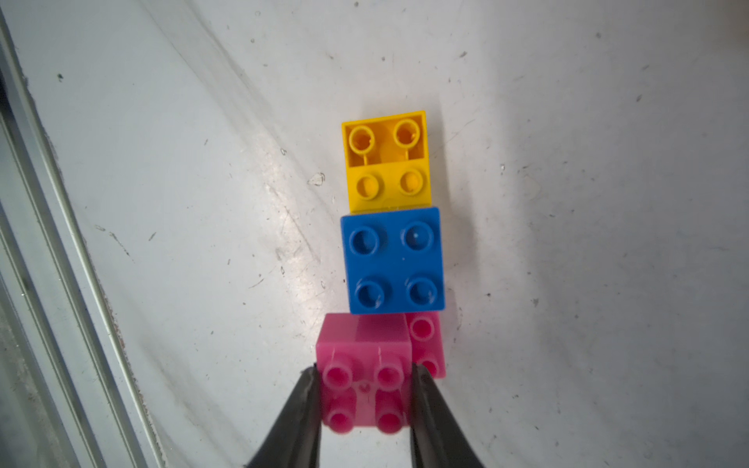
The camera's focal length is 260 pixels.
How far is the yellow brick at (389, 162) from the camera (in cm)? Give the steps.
True size ≈ 3.0 cm
Endpoints: (346, 167), (429, 158)
Size in the image = sqrt((429 - 346)^2 + (167 - 158)^2) = 83 px
Distance = focal length * true size / size in the image = 260 * 3.0 / 83 = 9.4 cm
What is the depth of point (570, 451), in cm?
12.4
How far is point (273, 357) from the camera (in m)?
0.137
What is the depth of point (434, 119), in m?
0.112
